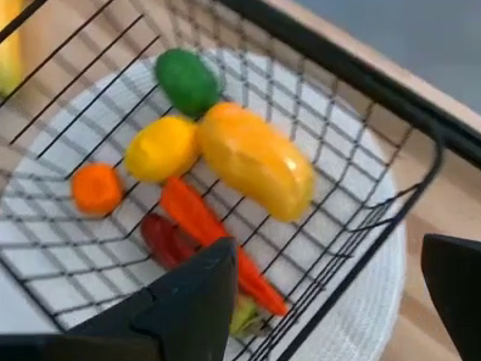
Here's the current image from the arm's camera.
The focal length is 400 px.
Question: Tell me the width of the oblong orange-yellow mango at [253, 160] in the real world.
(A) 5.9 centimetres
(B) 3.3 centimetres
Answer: (A)

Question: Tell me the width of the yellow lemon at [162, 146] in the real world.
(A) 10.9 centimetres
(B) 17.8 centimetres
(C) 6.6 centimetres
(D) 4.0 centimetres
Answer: (C)

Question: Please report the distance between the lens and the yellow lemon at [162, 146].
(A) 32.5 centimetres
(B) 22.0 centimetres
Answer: (A)

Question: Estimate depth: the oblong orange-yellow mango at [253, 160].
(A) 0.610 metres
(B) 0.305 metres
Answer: (B)

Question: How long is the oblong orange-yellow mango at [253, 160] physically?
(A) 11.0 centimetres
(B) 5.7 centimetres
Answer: (A)

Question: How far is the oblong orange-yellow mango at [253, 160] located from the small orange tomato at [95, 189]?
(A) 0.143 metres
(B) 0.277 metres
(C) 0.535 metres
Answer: (A)

